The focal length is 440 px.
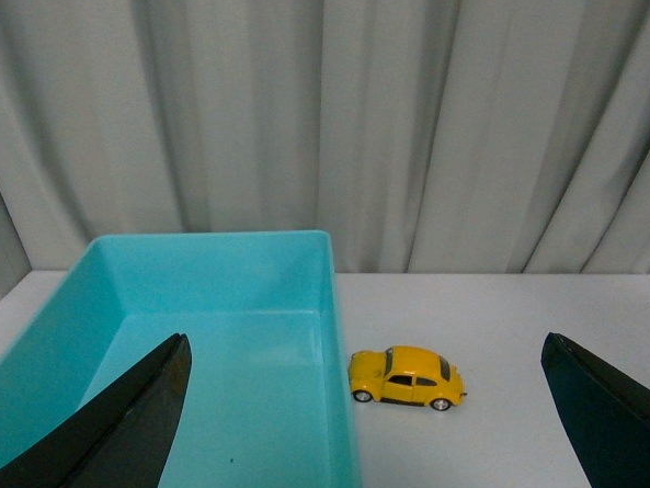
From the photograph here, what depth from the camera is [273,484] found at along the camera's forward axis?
1.077 feet

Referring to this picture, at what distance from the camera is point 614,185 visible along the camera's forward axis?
0.50 m

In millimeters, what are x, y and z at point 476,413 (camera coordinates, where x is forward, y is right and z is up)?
(391, 135, -152)

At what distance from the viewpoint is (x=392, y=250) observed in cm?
55.3

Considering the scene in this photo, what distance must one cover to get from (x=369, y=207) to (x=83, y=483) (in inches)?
18.45

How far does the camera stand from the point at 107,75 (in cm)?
41.9

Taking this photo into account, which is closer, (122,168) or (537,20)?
(537,20)

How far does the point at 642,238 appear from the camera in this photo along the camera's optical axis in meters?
0.53

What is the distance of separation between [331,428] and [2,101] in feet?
1.47

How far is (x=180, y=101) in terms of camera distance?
45.2 centimetres

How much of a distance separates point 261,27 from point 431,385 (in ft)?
1.17

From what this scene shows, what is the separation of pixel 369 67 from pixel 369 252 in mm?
226

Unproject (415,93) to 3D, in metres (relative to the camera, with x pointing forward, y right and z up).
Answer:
(0.442, 0.092, 0.152)

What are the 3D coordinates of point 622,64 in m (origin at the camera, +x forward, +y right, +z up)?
(0.425, 0.289, 0.175)

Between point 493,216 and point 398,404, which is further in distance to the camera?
point 493,216

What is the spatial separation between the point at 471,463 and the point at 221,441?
204mm

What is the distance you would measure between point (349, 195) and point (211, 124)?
168mm

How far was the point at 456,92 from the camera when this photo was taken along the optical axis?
1.406 ft

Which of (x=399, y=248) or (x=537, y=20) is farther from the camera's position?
(x=399, y=248)

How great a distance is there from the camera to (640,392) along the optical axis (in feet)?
0.26

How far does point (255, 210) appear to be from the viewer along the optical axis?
1.668 feet
